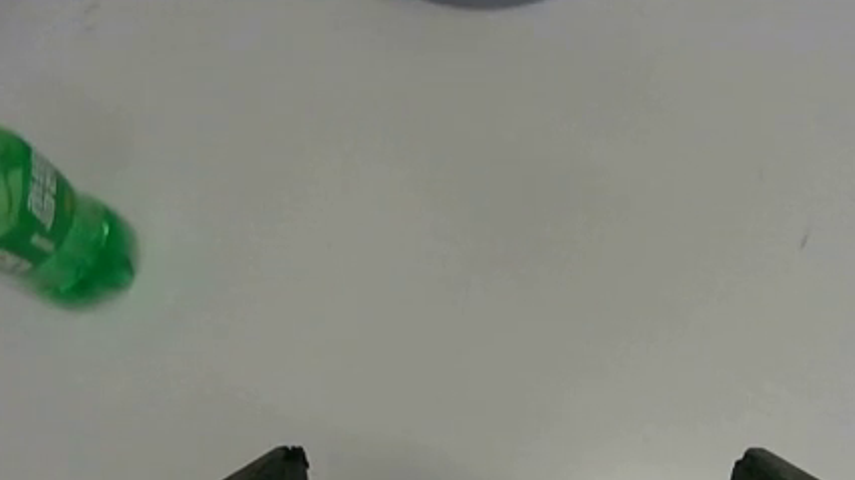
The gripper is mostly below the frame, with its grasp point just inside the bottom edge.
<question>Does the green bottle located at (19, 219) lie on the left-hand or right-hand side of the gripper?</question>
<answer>left</answer>
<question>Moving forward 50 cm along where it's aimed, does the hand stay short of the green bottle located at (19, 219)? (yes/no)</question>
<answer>no</answer>
